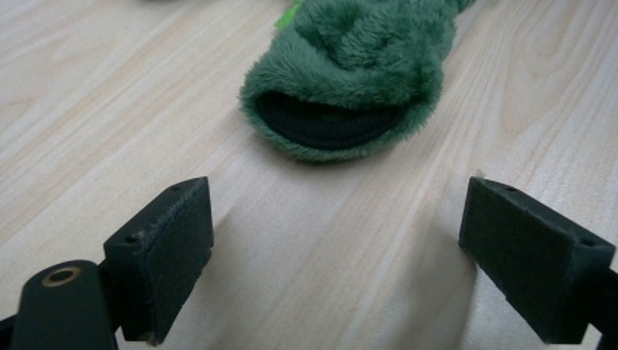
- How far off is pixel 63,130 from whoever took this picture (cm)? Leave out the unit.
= 12.4
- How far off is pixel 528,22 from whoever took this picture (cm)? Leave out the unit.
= 15.3
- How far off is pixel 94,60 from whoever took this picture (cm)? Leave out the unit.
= 14.1
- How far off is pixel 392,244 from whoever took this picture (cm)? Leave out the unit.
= 10.3
